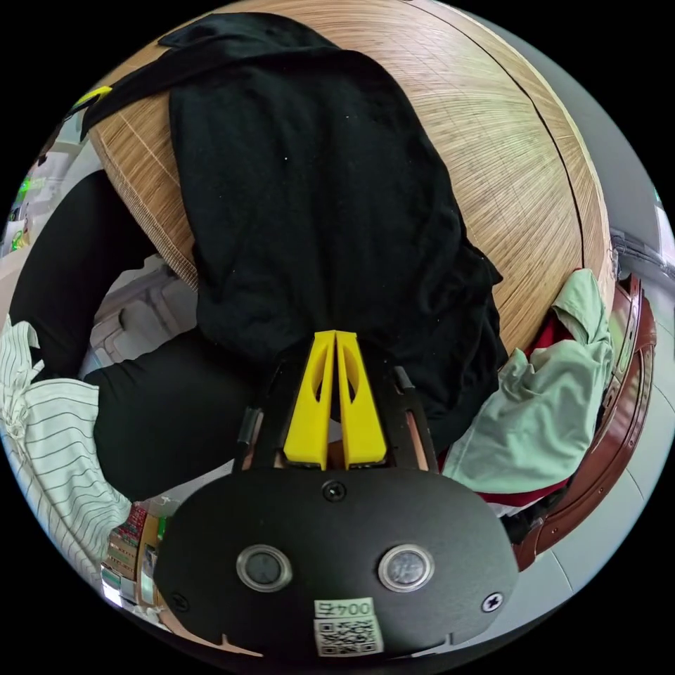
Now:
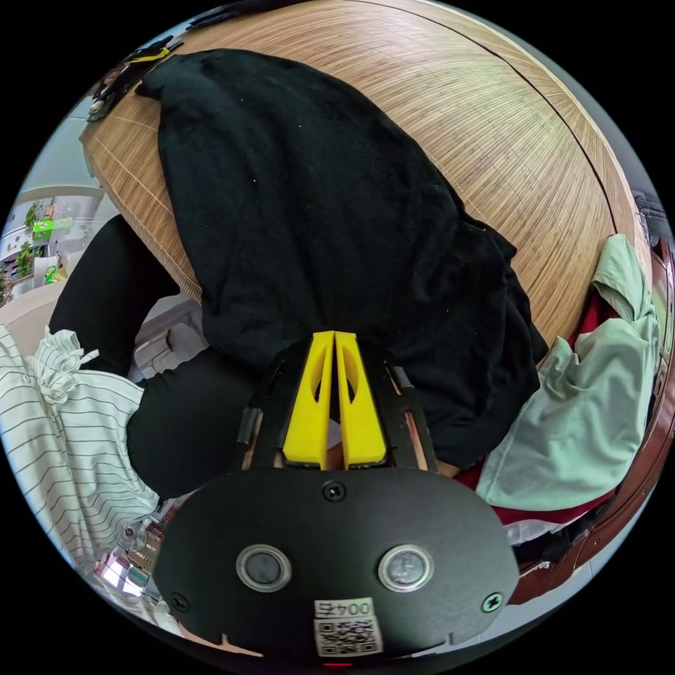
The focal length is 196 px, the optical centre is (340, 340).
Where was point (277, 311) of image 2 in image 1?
[287, 304]
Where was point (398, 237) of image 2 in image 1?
[412, 250]
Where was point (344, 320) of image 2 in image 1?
[350, 320]
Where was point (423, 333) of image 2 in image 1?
[417, 338]
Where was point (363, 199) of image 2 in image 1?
[390, 208]
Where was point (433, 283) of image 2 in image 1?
[433, 296]
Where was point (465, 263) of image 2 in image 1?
[461, 283]
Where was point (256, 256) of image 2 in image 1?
[273, 243]
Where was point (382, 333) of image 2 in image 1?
[383, 335]
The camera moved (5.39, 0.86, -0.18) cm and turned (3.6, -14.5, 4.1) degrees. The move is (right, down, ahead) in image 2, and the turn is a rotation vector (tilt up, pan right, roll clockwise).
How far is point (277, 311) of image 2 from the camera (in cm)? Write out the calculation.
Match in image 1: (287, 304)
Lens distortion: small
Corrected for the turn = (287, 304) rotated by (-3.6, 14.5, -4.1) degrees = (336, 320)
Disparity in x = 336 - 277 = 59 px
Pixels from centre = 336 - 340 = -4 px
Depth = (focal length * move right - pixels from centre * move ahead) / disparity = (196 * 5.39 - (-4) * (-0.18)) / 59 = (1056.44 - 0.72) / 59 = 1055.72 / 59 = 17.9 cm
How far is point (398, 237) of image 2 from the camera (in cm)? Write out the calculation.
Match in image 1: (412, 250)
Lens distortion: too large to triangulate
Estimated depth ≈ 15.7 cm
